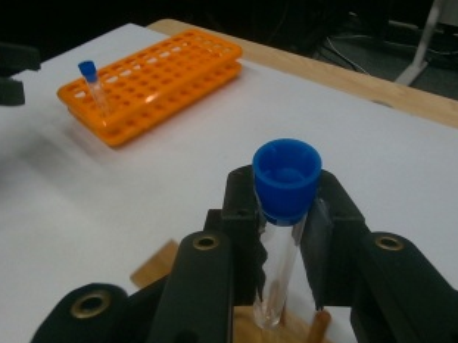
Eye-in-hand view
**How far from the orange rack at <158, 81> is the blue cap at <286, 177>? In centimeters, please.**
Estimated: 38.1 cm.

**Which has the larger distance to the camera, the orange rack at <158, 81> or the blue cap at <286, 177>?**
That's the orange rack.

